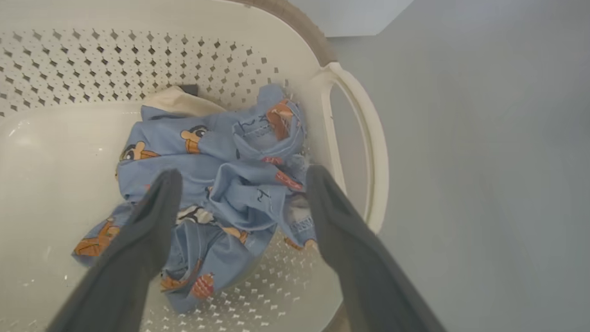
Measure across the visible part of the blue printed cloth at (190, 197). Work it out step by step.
Actual size ≈ 14.5 cm
Edges: (176, 114), (207, 296)
Size in the image = √((207 - 176)² + (296 - 114)²) = 185 px
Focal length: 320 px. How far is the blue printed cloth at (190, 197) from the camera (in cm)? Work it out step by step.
Distance = focal length × actual size / size in the image = 320 × 14.5 / 185 = 25.1 cm
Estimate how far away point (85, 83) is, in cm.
26.4
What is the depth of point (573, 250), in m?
0.374
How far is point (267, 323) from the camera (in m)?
0.200
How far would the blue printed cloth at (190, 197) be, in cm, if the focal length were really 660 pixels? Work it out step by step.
Distance = focal length × actual size / size in the image = 660 × 14.5 / 185 = 51.7 cm
